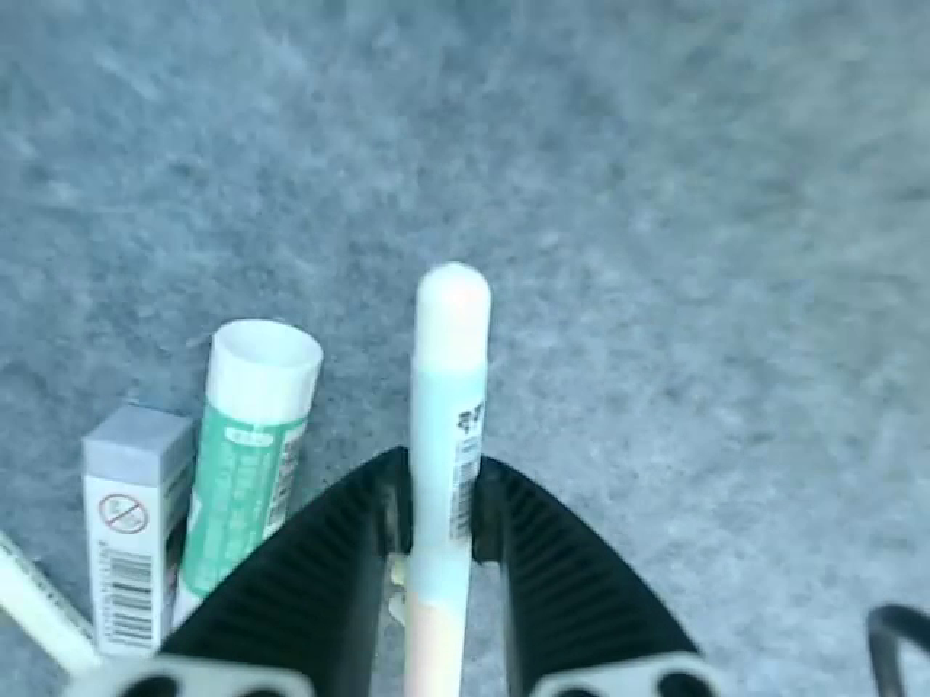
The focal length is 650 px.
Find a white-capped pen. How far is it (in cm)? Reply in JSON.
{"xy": [449, 356], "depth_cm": 10.9}
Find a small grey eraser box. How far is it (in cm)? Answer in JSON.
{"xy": [131, 508], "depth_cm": 13.5}
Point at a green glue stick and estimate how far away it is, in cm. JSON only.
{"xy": [250, 443], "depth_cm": 12.4}
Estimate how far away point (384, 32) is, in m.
0.109
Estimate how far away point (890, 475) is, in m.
0.146
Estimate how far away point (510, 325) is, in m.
0.132
